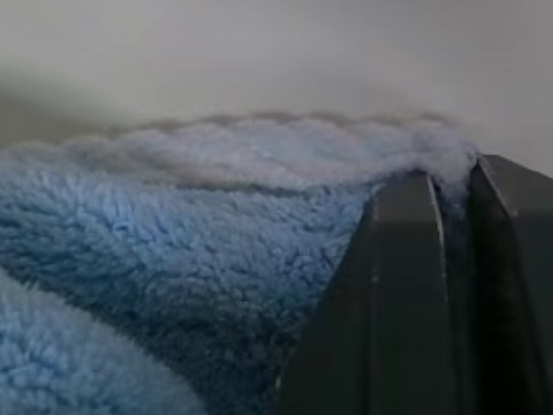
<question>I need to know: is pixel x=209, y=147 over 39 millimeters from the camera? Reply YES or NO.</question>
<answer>YES</answer>
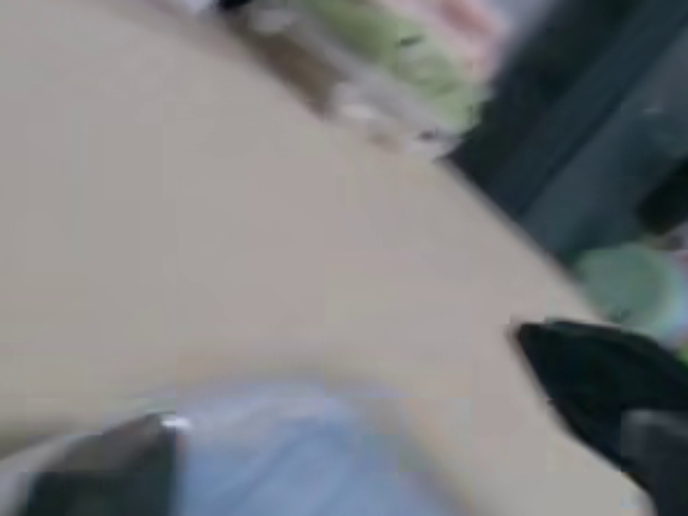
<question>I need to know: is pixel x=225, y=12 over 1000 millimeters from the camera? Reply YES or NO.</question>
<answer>NO</answer>
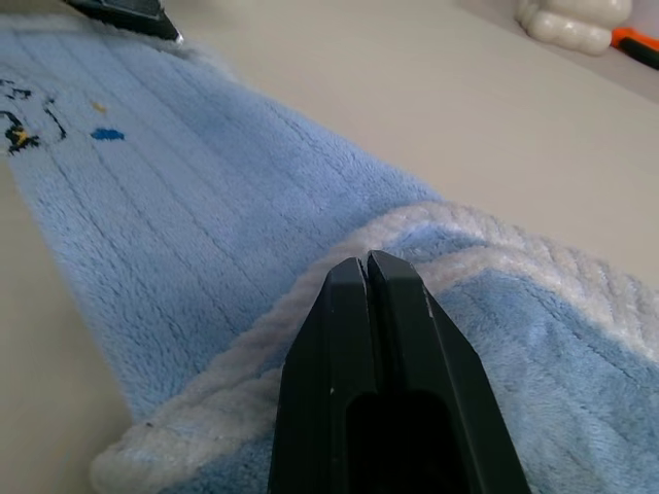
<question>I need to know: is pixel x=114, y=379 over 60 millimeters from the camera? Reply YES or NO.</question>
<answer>YES</answer>
